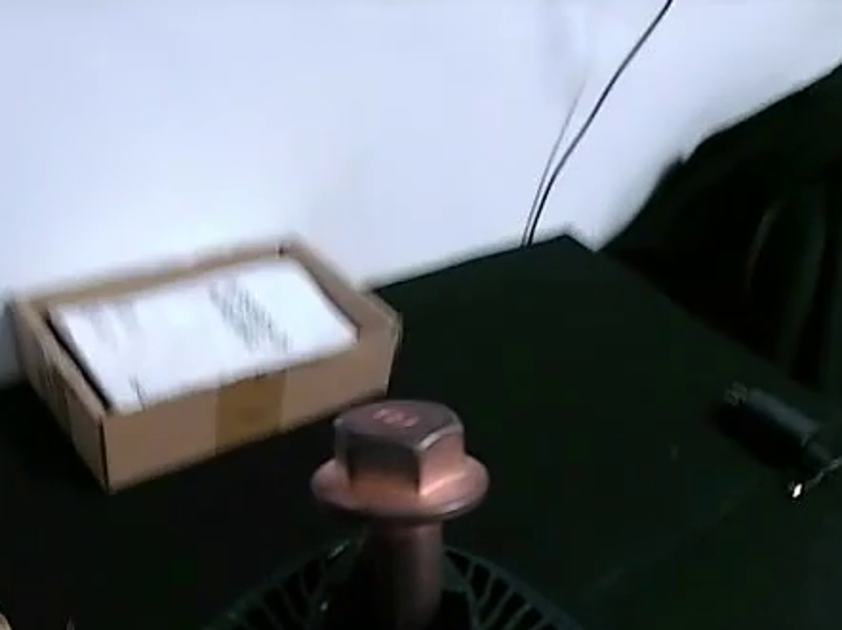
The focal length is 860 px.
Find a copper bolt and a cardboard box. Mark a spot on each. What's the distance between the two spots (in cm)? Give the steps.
Copper bolt: pixel (402, 472), depth ≈ 10.8 cm
Cardboard box: pixel (126, 448), depth ≈ 40.1 cm
Difference in the image plane ≈ 14.5 cm
Depth difference = 40.1 − 10.8 = 29.3 cm
Total distance = √(difference in the image plane² + depth difference²) = √(14.5² + 29.3²) = 32.7 cm
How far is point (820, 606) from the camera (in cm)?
46.0
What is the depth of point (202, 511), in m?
0.41
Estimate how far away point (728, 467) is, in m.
0.53
